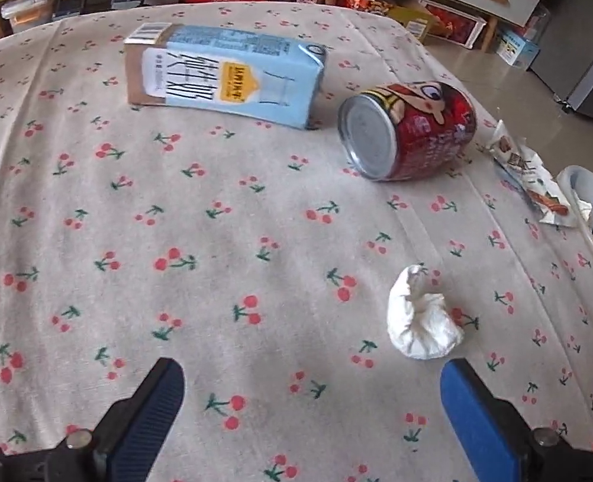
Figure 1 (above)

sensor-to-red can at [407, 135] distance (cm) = 17.6
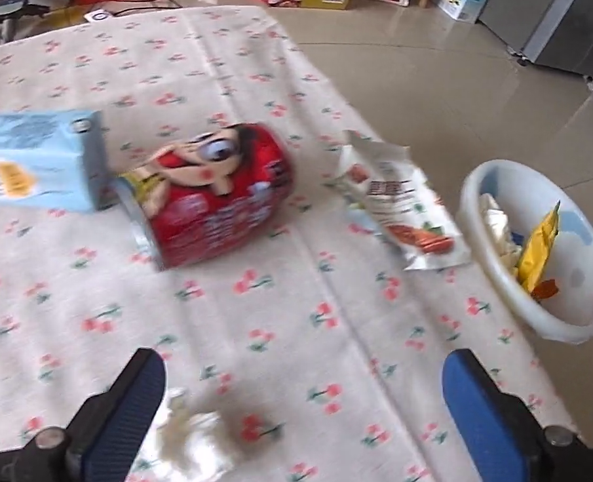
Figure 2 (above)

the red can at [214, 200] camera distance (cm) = 18.2
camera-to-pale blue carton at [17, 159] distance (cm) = 16.6
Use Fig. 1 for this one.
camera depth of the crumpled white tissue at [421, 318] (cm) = 14.9
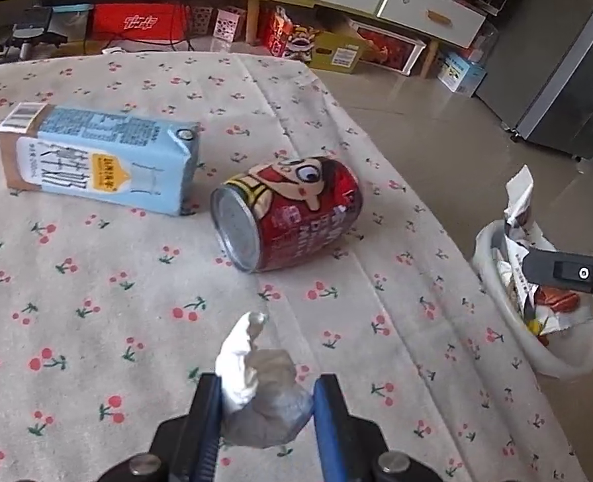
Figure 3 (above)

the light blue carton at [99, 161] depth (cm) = 20.5
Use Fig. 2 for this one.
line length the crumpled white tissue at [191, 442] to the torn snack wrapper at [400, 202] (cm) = 19.9
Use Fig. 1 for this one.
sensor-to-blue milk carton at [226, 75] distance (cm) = 19.3
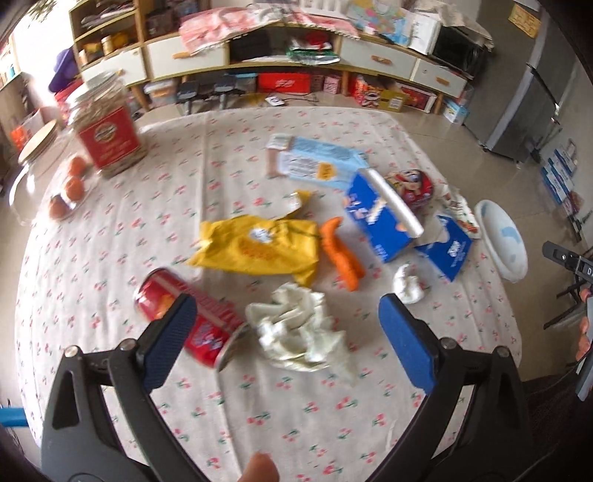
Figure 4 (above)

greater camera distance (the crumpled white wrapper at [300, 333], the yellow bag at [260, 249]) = yellow bag
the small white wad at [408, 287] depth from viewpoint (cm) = 20.8
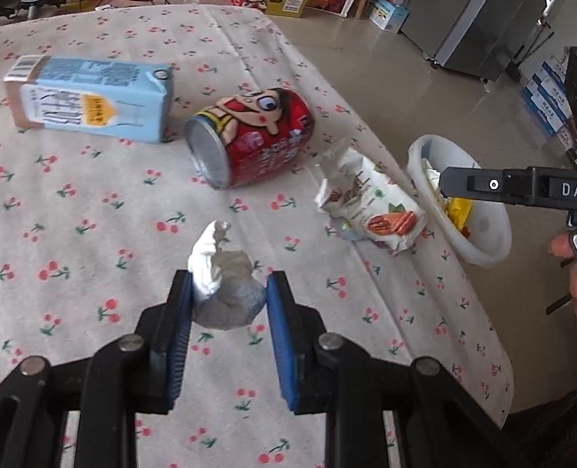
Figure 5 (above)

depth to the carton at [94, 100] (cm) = 16.8
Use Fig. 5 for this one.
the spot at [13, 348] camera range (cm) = 12.1
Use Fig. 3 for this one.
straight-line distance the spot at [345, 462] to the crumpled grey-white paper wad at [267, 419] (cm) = 3.9
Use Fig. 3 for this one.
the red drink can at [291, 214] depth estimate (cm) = 21.4
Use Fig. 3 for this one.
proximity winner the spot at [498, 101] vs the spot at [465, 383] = spot at [465, 383]
